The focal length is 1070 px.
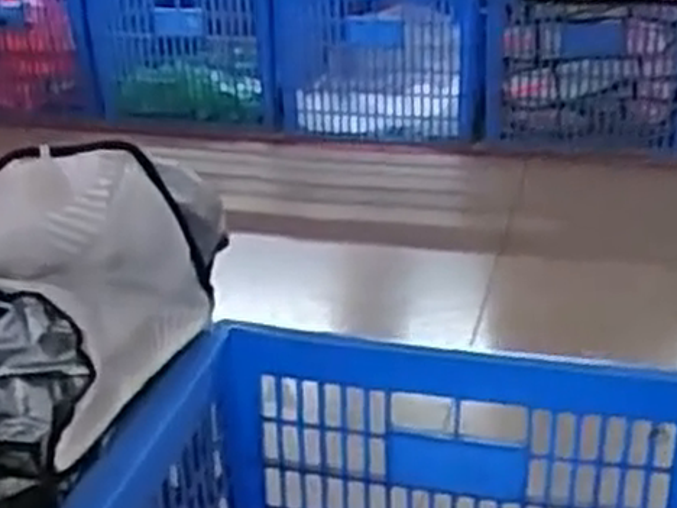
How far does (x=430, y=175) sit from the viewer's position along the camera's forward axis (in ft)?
8.685

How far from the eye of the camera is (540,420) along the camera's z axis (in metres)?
1.195

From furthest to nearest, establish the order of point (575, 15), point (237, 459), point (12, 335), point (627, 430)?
point (575, 15) > point (237, 459) > point (627, 430) > point (12, 335)

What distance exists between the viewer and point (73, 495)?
1011 mm

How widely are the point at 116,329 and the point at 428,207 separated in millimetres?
1458

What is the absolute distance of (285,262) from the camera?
2.420 m

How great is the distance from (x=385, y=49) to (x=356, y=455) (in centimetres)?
170.8

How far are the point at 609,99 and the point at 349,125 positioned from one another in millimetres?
669

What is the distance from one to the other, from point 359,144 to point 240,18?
442mm

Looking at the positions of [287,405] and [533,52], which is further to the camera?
[533,52]

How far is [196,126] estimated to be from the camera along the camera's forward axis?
2.922m

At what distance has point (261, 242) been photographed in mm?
2388

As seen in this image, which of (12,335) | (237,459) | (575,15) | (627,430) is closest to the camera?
(12,335)

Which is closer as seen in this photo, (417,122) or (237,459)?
(237,459)

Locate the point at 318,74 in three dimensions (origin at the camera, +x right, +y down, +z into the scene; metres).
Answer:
(-0.053, -0.479, 2.877)

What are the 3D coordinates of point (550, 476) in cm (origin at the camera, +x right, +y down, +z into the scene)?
(24.6, 25.8, 123.0)

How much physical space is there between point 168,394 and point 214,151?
1715 mm

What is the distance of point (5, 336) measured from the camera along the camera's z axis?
3.073ft

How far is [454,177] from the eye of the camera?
2639mm

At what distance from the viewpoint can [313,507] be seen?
4.372ft

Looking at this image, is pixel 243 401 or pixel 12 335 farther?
pixel 243 401

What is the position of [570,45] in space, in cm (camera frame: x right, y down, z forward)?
(57.0, -51.1, 265.6)

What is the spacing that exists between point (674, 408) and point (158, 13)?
2.031 metres
